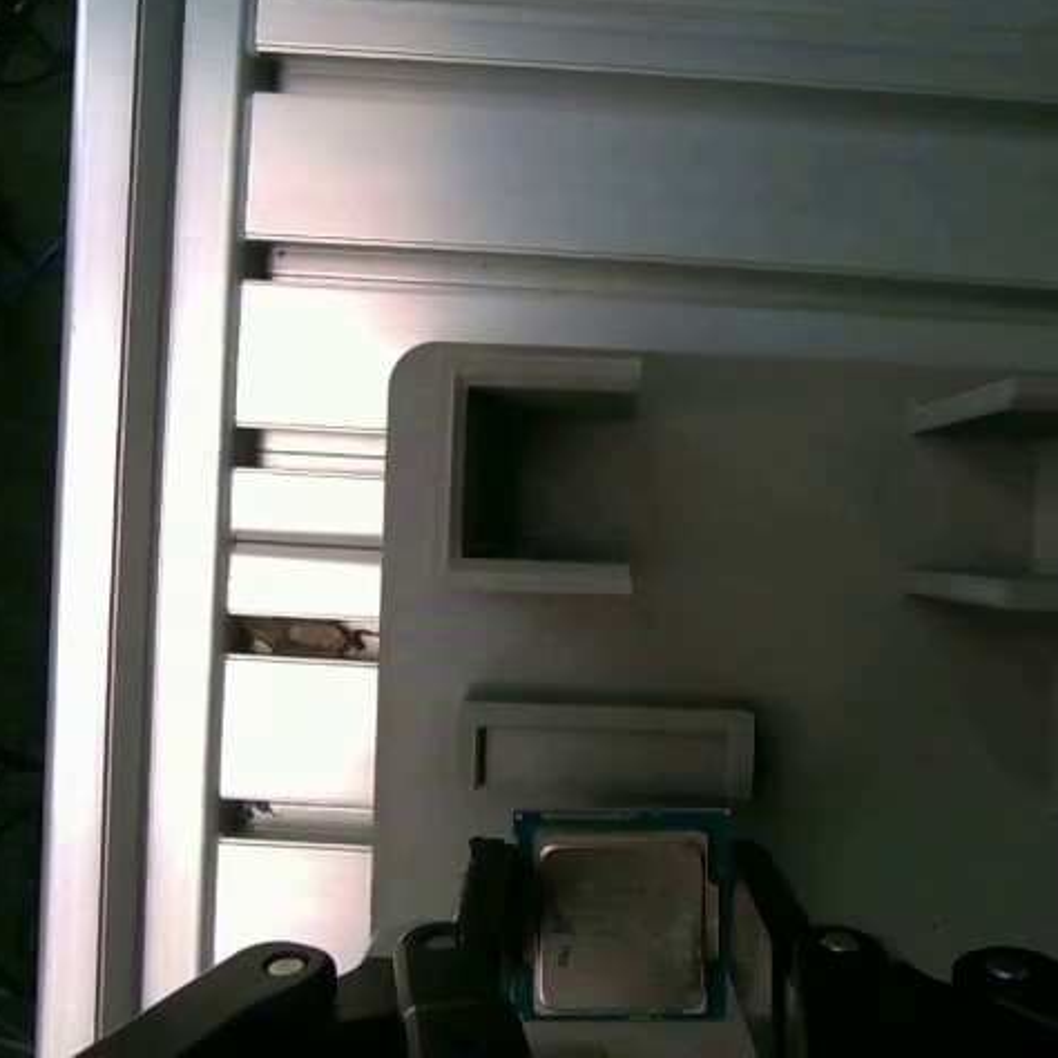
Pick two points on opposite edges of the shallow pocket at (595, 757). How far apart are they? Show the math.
Actual size ≈ 5.7 cm
Edges: (458, 753), (752, 762)
Size in pixels = √((752 − 458)² + (762 − 753)²) = 294 px
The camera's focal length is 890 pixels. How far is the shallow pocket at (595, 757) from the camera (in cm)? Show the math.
Distance from the camera = focal length × actual size ÷ size in pixels = 890 × 5.7 ÷ 294 = 17.3 cm
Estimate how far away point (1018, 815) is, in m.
0.18
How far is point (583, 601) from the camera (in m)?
0.18
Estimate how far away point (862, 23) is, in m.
0.19
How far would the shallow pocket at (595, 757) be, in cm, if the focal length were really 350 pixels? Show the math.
Distance from the camera = focal length × actual size ÷ size in pixels = 350 × 5.7 ÷ 294 = 6.8 cm
